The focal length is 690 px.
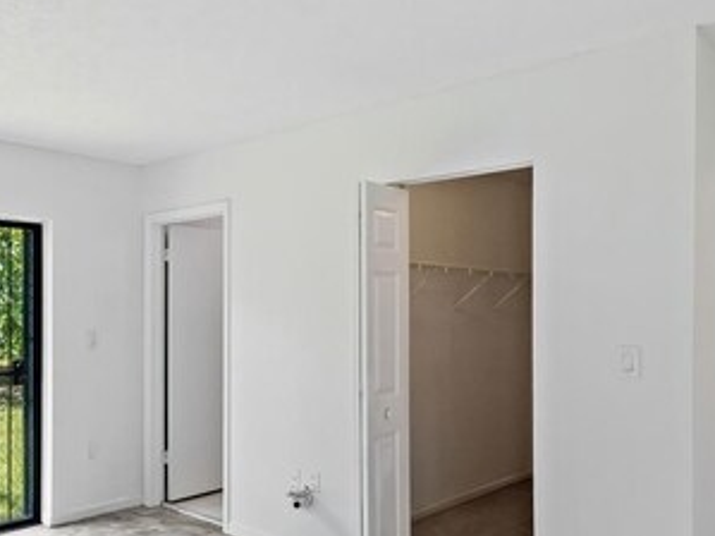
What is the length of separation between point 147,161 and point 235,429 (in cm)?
208

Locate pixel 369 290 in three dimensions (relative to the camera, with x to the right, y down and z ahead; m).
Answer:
(0.04, 0.12, 3.50)

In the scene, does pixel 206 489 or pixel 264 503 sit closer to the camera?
pixel 264 503

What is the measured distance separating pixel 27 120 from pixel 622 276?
10.4 feet

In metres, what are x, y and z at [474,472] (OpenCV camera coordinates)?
(0.86, 1.59, 5.46)

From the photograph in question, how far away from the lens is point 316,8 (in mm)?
2604

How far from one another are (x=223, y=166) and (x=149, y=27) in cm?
196

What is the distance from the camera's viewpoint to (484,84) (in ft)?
11.5

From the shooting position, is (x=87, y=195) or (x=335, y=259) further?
(x=87, y=195)

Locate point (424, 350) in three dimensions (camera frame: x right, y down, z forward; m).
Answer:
(0.44, 0.59, 5.00)

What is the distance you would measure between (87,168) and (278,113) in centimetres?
168

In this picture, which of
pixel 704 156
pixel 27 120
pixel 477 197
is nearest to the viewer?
pixel 704 156

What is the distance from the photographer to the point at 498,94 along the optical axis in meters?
3.45

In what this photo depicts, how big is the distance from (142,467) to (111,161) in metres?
2.30

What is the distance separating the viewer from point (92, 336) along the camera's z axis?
184 inches

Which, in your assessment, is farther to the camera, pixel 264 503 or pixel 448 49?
pixel 264 503

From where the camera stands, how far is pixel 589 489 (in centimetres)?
307

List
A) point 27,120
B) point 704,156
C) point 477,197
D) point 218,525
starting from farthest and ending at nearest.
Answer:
point 477,197, point 218,525, point 27,120, point 704,156

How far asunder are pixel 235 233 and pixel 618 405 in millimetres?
2508

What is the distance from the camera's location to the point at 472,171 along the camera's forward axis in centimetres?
352

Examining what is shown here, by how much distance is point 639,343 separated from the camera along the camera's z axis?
2999mm

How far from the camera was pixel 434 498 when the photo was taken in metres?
5.01

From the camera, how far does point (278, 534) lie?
4.15 m
